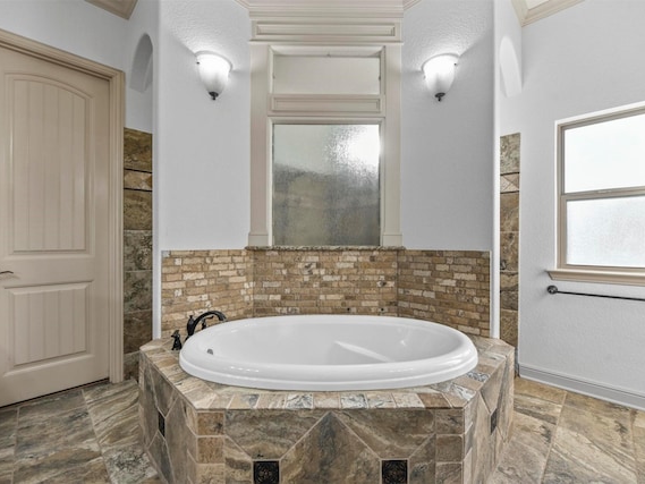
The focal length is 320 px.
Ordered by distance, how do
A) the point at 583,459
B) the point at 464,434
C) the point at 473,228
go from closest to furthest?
the point at 464,434 → the point at 583,459 → the point at 473,228

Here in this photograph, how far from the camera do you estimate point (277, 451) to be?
1043 mm

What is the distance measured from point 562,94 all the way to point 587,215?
0.84 m

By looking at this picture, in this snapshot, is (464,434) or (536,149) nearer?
(464,434)

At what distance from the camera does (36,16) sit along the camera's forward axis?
6.26ft

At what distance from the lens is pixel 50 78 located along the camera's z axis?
1.98 meters

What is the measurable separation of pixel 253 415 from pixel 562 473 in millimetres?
1385

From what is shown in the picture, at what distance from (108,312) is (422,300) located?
210cm

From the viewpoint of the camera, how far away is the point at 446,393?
113 centimetres

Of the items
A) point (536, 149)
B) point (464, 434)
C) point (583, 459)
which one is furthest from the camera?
point (536, 149)

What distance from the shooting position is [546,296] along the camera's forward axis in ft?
7.50

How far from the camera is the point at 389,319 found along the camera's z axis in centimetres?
195

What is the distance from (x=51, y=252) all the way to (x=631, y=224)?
362 cm

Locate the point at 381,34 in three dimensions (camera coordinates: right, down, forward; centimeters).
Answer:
(40, -142, 221)

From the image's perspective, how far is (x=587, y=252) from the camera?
219cm

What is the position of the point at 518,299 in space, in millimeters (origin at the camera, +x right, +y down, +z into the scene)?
(1450, 428, 2389)

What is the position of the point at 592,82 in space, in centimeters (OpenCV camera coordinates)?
(174, -103, 208)

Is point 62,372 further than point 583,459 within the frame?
Yes

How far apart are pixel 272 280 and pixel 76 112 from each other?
165cm

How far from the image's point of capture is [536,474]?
139 centimetres

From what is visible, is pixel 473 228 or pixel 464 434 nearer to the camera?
pixel 464 434

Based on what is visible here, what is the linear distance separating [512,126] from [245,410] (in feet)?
8.43

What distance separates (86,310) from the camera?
2.12m
